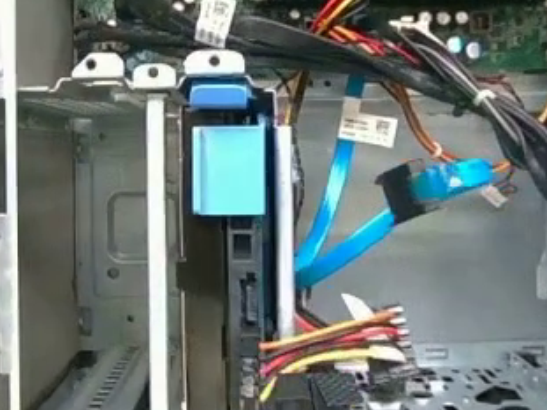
Q1. Distance of the disk @ (x=229, y=307) from camera < 30 centimeters?
A1. Yes

Q2. Report the depth value at the surface at (x=514, y=359). [centimetres] Reply in plain English.
A2. Maybe 36.6 centimeters.

Q3. Tell me whether the surface at (x=37, y=263) is closer to the camera than the surface at (x=175, y=368).
A3. No

Q4. What distance separates the surface at (x=423, y=303) from the camera? [centimetres] Reply in plain English.
A4. The camera is 37.2 centimeters from the surface at (x=423, y=303).

Q5. How far away from the viewer does the surface at (x=546, y=268) sit? [centimetres] Reply in plain English.
A5. Roughly 31.0 centimeters from the viewpoint.

